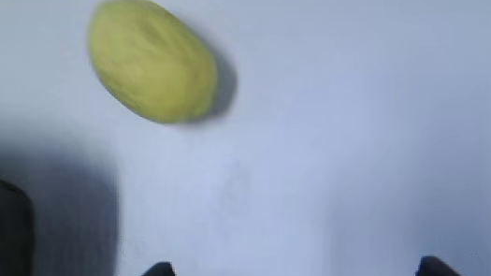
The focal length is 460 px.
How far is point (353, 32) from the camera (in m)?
0.289
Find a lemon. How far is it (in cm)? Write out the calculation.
Location: (154, 59)
Edge pixels: (122, 104), (186, 25)
Apparent size = √((186 - 122)² + (104 - 25)²) = 102 px
Actual size ≈ 5.4 cm
Depth = focal length · actual size / apparent size = 460 · 5.4 / 102 = 24.4 cm
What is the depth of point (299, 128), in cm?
29.5
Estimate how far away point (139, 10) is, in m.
0.233
